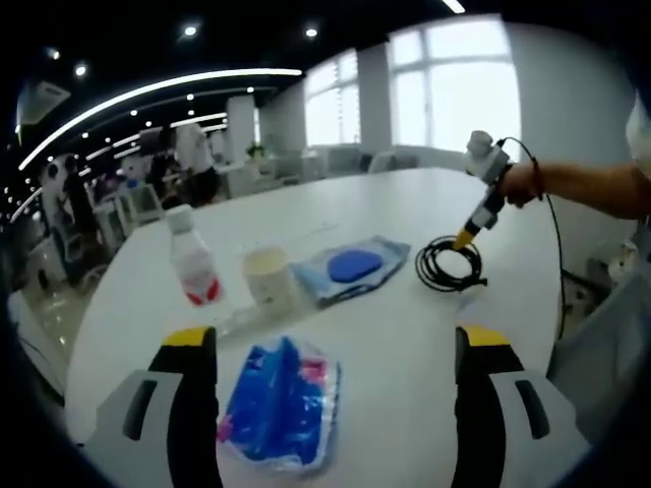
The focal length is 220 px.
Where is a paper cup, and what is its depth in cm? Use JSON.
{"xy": [265, 268], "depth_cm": 26.8}
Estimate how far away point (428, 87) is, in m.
1.94
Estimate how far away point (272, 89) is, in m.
4.83
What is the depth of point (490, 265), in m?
0.36
